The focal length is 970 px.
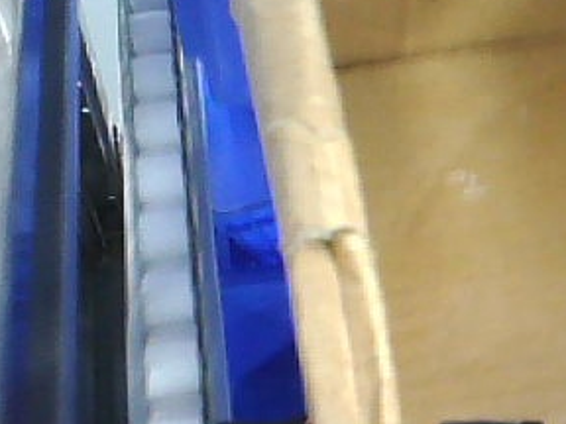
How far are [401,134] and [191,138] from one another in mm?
182

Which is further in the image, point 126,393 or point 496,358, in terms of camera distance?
point 126,393

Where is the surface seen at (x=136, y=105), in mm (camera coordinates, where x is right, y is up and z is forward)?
(-78, 58, 529)

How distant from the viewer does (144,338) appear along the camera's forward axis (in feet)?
1.442

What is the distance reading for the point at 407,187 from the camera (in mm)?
340

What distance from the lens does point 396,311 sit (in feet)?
1.075

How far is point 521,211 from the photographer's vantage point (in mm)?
326

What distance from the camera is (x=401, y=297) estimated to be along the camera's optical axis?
327 mm

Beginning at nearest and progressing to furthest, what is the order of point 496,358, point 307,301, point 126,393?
1. point 307,301
2. point 496,358
3. point 126,393

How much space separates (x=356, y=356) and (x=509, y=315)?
0.714 feet

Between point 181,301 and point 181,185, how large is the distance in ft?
0.224

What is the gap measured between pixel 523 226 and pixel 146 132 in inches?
9.78

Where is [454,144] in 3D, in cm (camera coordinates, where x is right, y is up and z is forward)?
(6.2, 2.4, 34.3)

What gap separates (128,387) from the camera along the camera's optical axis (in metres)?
0.424

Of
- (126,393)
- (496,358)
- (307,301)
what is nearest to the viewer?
(307,301)

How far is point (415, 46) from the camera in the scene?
1.167 ft

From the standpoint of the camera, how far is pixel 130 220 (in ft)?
1.582

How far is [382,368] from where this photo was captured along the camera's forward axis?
4.01 inches

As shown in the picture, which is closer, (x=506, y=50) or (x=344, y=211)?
(x=344, y=211)

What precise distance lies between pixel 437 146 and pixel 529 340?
0.080m

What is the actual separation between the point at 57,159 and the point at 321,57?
14.37 inches

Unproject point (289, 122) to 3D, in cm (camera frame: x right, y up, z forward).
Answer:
(0.1, 1.1, 11.7)
